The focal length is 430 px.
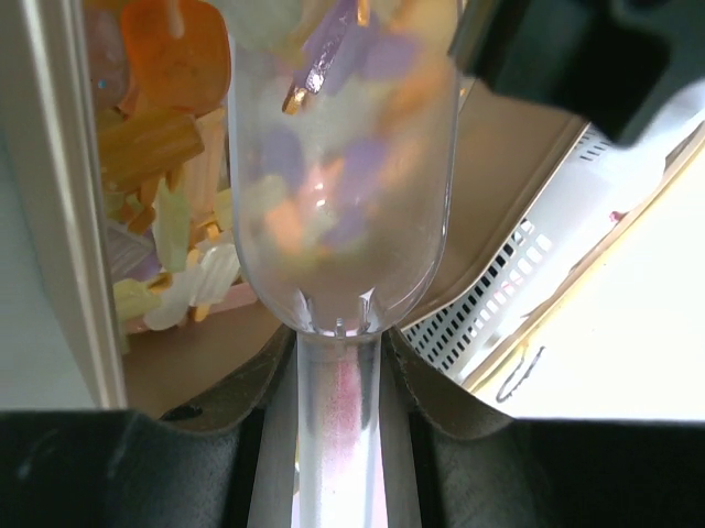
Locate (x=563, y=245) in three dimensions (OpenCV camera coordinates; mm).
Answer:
(113, -12, 229)

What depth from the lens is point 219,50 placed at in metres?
0.116

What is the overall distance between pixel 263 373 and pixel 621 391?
57.0 cm

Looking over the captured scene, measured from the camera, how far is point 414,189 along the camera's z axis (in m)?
0.144

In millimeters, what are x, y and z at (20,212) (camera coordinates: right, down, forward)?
(-88, -15, 113)

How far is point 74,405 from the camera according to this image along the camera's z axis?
189 mm

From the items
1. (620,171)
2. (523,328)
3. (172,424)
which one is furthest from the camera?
(523,328)

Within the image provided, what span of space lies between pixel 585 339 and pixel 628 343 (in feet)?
0.160

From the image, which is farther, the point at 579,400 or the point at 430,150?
the point at 579,400

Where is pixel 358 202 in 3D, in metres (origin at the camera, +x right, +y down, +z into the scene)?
(0.002, -0.021, 0.139)

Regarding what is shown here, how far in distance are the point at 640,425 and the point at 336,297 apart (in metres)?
0.103

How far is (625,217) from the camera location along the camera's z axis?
323mm

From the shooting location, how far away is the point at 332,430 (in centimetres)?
12.7

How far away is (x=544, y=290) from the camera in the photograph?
0.324 metres

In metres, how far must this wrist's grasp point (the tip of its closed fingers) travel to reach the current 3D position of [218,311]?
0.082

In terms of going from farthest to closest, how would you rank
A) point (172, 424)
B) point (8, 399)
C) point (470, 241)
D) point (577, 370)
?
point (577, 370) → point (470, 241) → point (8, 399) → point (172, 424)

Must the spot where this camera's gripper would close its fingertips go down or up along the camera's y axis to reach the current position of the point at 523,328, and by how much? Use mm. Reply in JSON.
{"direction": "down", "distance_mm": 30}

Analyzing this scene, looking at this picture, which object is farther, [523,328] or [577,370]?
[577,370]

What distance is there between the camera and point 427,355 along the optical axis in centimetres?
36.4

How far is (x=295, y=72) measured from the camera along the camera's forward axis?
0.418 feet

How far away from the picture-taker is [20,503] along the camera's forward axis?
3.0 centimetres

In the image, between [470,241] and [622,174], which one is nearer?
[470,241]

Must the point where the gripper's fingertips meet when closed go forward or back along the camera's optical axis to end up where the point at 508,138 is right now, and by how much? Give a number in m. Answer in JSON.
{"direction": "forward", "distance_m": 0.049}

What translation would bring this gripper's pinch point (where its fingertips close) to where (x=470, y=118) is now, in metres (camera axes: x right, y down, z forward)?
(0.062, -0.094, 0.063)

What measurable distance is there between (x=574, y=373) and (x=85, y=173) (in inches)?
24.31

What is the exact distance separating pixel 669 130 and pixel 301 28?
25.0 centimetres

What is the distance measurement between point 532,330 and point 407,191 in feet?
0.836
